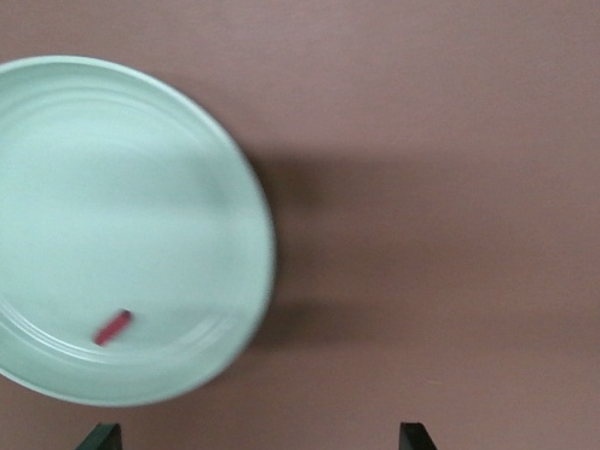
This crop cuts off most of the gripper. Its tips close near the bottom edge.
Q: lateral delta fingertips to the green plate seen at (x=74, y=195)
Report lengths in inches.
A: 4.4 in to the left
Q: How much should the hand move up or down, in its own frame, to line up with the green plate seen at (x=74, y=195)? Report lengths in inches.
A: 3.4 in up
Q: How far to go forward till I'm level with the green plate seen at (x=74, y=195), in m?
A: 0.106 m
